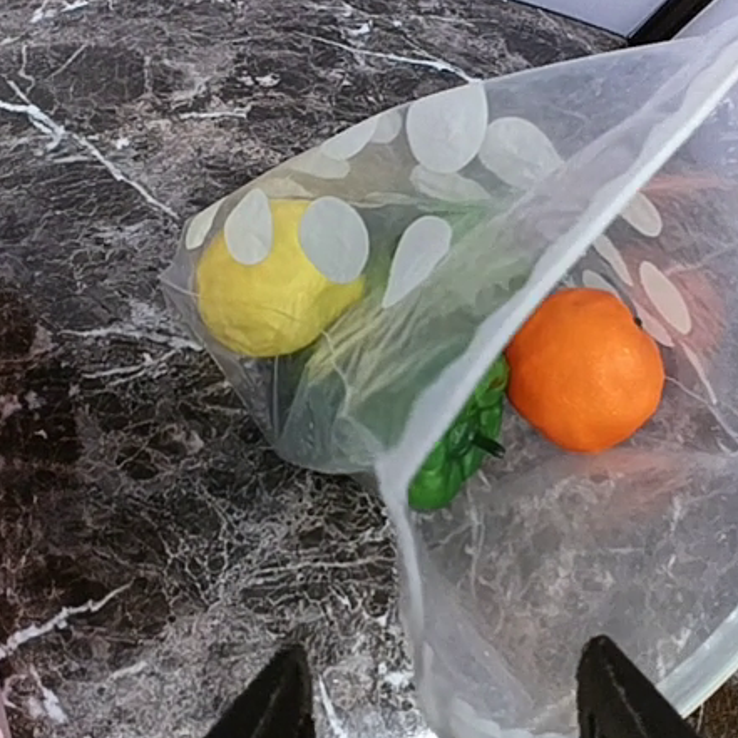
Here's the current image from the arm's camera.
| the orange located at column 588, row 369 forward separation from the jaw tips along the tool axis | 5.8 inches |
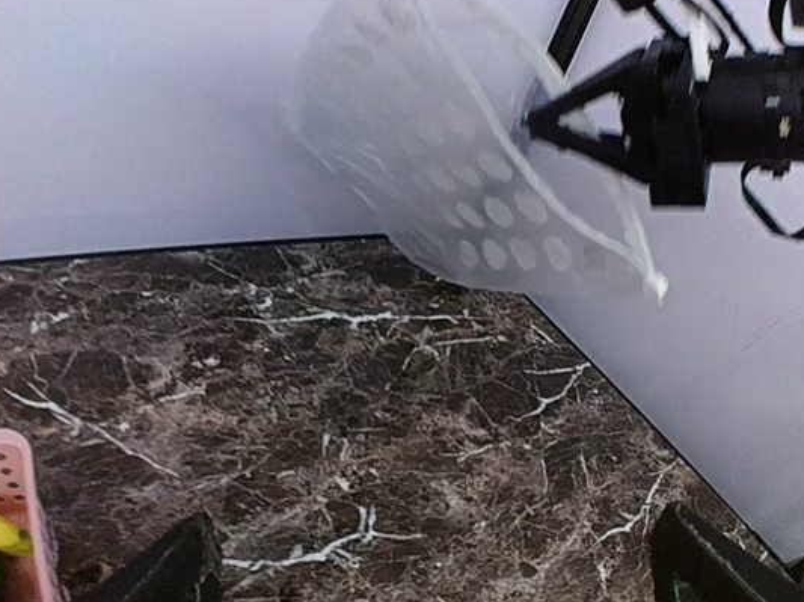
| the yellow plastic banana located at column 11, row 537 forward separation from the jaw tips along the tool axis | 2.3 inches |
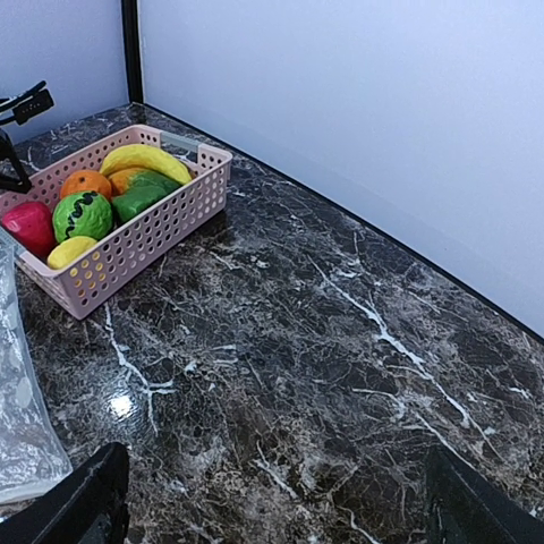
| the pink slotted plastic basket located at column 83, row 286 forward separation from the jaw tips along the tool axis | 10.4 inches |
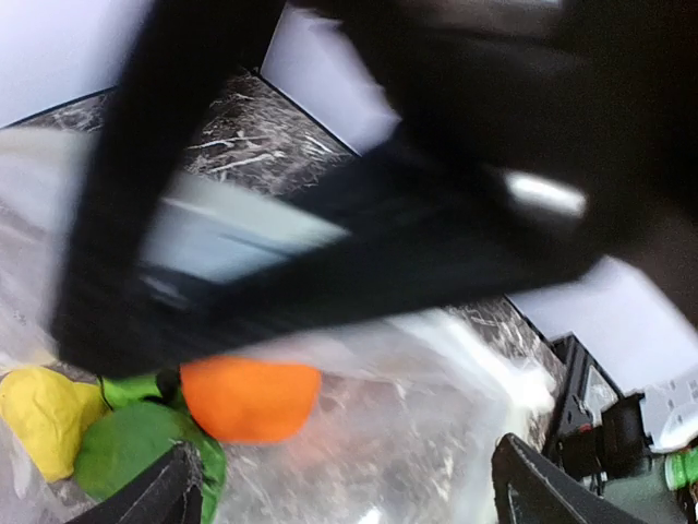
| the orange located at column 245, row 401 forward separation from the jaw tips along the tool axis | 2.8 inches |
